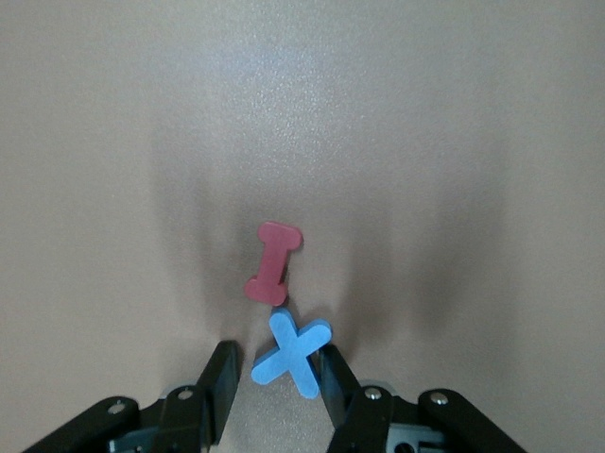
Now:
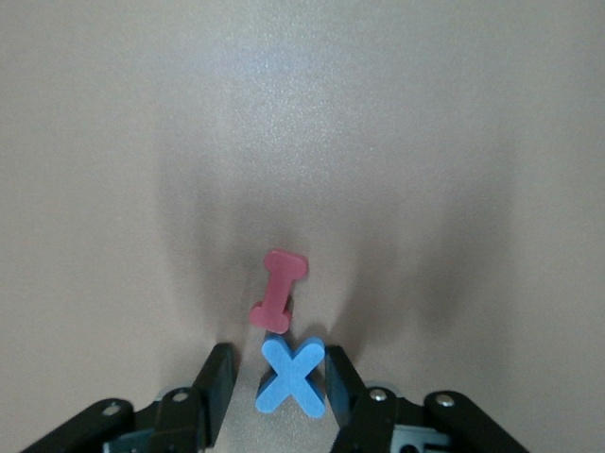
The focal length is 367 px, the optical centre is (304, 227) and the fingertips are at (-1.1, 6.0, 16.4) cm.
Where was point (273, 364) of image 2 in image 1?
[277, 337]
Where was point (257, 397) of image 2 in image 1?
[253, 368]
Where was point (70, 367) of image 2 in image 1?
[74, 365]
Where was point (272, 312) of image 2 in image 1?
[267, 284]
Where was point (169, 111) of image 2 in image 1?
[165, 110]
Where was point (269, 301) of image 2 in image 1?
[264, 273]
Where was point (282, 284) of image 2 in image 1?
[276, 255]
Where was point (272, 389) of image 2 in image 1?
[271, 362]
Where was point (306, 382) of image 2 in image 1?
[306, 362]
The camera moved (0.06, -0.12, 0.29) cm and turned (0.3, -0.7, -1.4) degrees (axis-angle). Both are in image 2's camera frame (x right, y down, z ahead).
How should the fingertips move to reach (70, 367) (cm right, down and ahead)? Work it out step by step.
In image 1: (74, 365)
Lens distortion: small
Corrected for the turn = (74, 365) rotated by (-0.3, 0.7, 1.4) degrees = (76, 361)
Shift in x = 76 - 70 = 6 px, too small to triangulate
Estimated depth ~ 16.2 cm
Right of the camera ~ -10.5 cm
Down from the camera ~ 6.3 cm
From the fingertips = (right, down, depth) - fingertips = (-10.5, 6.3, 16.2) - (-1.1, 6.0, 16.4) = (-9.4, 0.3, -0.2) cm
Between the fingers? no
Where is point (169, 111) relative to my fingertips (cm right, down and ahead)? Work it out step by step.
In image 1: (165, 110)
Lens distortion: small
Corrected for the turn = (165, 110) rotated by (-0.3, 0.7, 1.4) degrees = (173, 109)
Shift in x = 173 - 169 = 4 px, too small to triangulate
Estimated depth ~ 14.6 cm
Right of the camera = (x - centre x) * depth / focal length = (169 - 304) * 14.6 / 367 = -5.4 cm
Down from the camera = (y - centre y) * depth / focal length = (111 - 227) * 14.6 / 367 = -4.6 cm
From the fingertips = (right, down, depth) - fingertips = (-5.4, -4.6, 14.6) - (-1.1, 6.0, 16.4) = (-4.3, -10.6, -1.8) cm
Between the fingers? no
